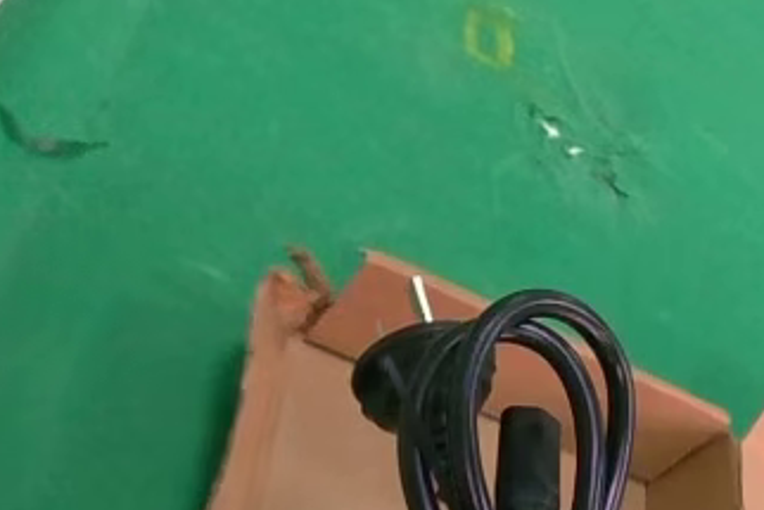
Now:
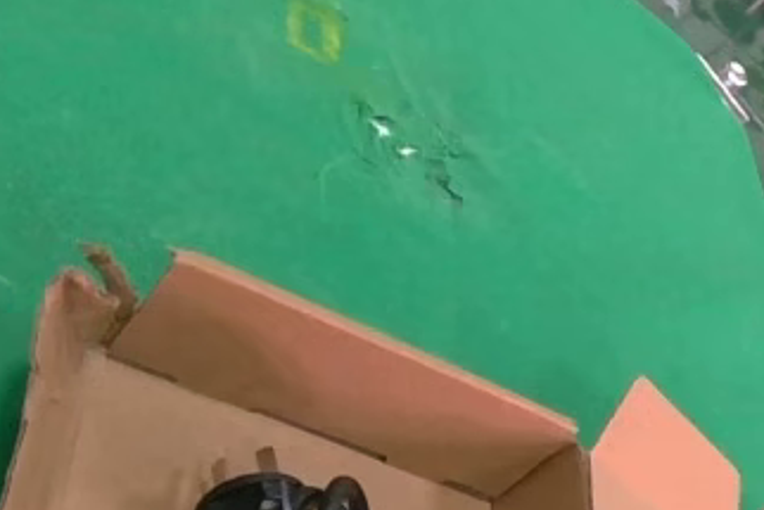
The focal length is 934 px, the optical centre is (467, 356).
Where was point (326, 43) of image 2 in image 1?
[500, 50]
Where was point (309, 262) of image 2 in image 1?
[481, 257]
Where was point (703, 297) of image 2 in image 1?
out of view
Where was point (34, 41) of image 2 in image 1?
[246, 64]
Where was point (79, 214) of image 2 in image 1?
[282, 217]
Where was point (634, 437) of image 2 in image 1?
out of view
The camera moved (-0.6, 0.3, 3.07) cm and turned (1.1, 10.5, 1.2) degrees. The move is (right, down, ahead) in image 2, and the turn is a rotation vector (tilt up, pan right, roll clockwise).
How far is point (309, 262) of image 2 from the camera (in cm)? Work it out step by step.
Match in image 1: (481, 257)
Lens distortion: small
Corrected for the turn = (481, 257) rotated by (-1.1, -10.5, -1.2) degrees = (307, 275)
Disparity in y = 275 - 262 = 13 px
Pixels from centre = 275 - 356 = -81 px
Depth = (focal length * move down - pixels from centre * move ahead) / disparity = (934 * 0.3 - (-81) * 3.07) / 13 = (280.2 - (-248.67)) / 13 = 528.87 / 13 = 40.7 cm
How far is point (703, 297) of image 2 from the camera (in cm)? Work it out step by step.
Match in image 1: out of view, so can't triangulate
Estimated depth ≈ 63.1 cm
